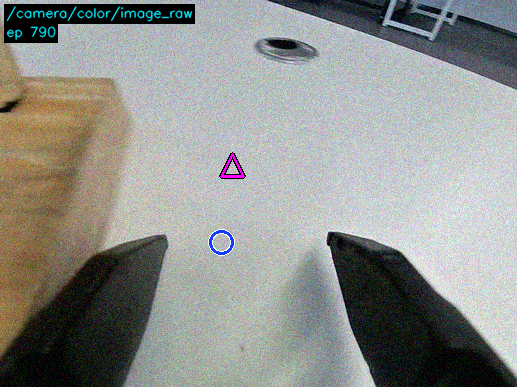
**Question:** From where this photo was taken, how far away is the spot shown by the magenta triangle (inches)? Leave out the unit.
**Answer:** 5.6

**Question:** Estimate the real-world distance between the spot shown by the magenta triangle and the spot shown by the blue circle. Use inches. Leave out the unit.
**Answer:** 2.0

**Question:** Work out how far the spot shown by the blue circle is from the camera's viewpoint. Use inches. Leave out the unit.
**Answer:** 4.4

